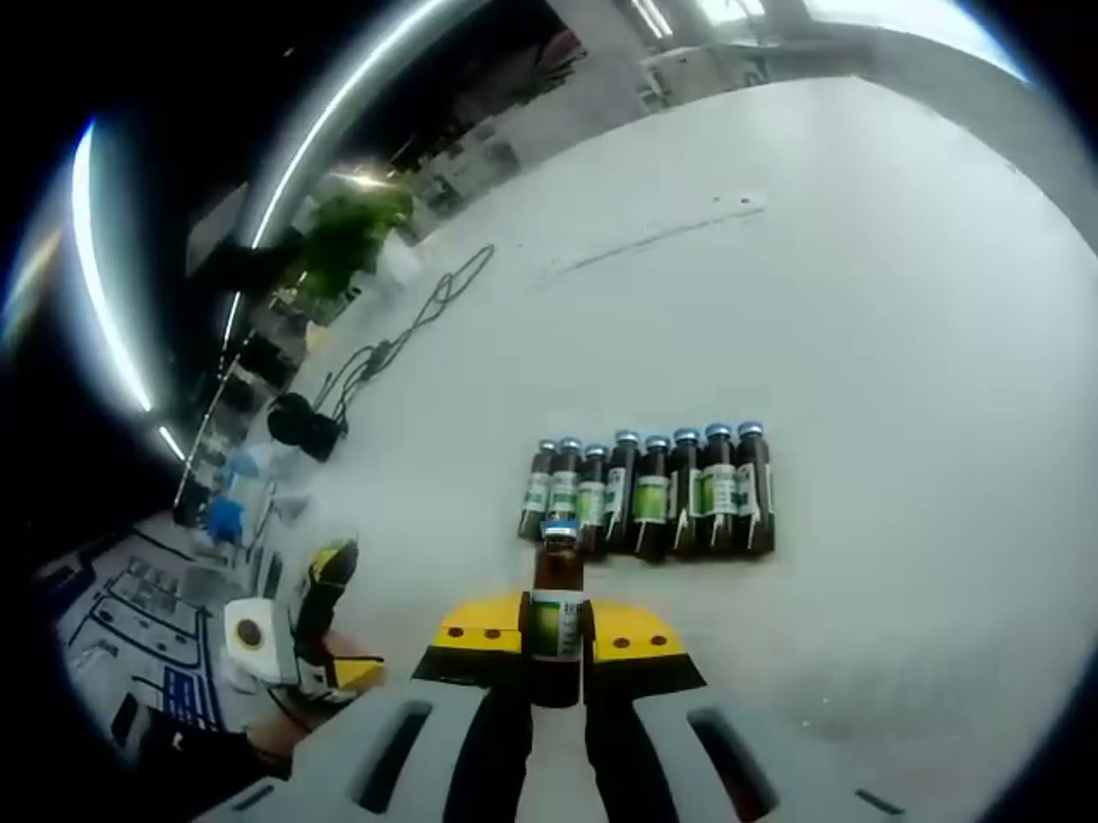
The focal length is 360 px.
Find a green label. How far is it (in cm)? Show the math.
Location: (649, 498)
Endpoints: (649, 521), (653, 475)
Size in the image = √((653 - 649)² + (521 - 475)²) = 46 px
Actual size ≈ 2.4 cm
Distance from the camera = focal length · actual size / size in the image = 360 · 2.4 / 46 = 18.8 cm
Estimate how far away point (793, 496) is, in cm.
15.4
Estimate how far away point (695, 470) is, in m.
0.175
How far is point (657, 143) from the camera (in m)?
0.458
